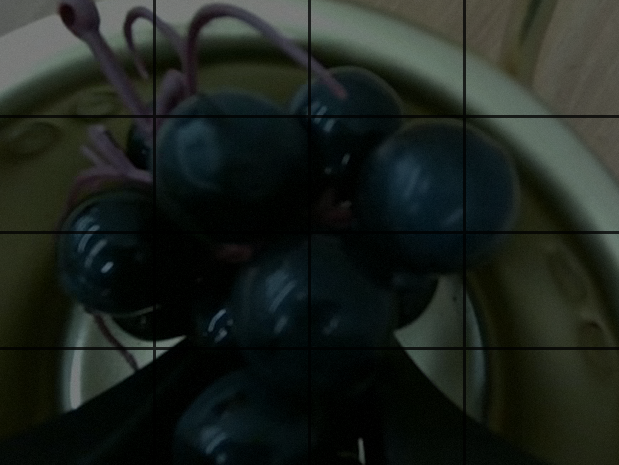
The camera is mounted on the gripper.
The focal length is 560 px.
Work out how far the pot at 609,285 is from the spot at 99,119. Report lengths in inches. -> 4.0
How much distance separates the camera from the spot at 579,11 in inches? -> 6.3
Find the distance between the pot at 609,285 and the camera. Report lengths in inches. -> 3.5
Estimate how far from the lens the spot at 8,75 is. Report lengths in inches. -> 3.9
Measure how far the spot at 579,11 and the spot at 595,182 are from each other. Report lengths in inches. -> 4.0
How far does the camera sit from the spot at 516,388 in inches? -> 5.4
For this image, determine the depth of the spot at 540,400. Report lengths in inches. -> 4.9
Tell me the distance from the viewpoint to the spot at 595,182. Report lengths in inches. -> 3.4
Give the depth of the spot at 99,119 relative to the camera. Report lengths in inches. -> 4.5
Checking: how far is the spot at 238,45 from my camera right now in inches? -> 3.9
